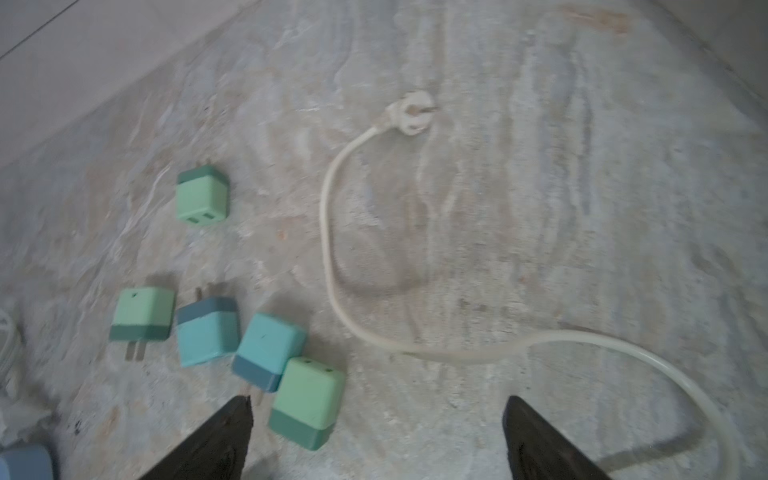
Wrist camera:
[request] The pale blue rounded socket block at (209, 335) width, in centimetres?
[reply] 3.3 cm.
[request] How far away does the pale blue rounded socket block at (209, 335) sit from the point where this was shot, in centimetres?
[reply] 21.4 cm.
